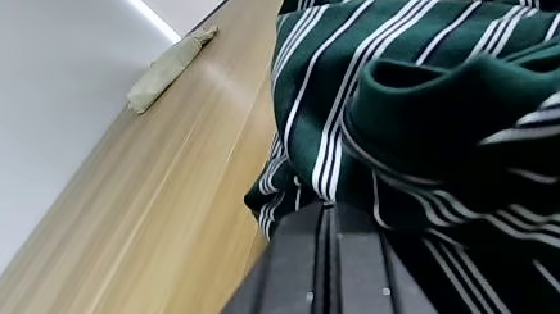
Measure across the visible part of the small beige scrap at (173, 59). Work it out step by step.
Actual size ≈ 20.3 cm
Opposite edges: (128, 109), (201, 30)
Size in the image = √((201 − 128)² + (109 − 30)²) = 108 px
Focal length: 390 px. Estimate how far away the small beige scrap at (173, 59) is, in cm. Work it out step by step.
Distance = focal length × actual size / size in the image = 390 × 20.3 / 108 = 73.3 cm
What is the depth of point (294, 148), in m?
0.10
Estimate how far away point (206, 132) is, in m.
0.43
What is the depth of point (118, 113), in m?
0.87
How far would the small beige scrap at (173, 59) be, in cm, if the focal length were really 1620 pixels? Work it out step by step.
Distance = focal length × actual size / size in the image = 1620 × 20.3 / 108 = 304.5 cm
